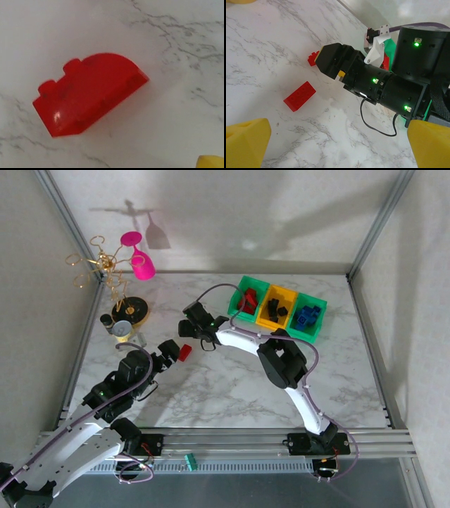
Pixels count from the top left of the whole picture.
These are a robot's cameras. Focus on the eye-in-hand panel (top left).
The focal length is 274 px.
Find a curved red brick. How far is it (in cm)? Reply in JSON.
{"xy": [89, 93], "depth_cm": 11.5}
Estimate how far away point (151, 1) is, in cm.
14.6
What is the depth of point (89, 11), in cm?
15.7
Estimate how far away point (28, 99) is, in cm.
16.0
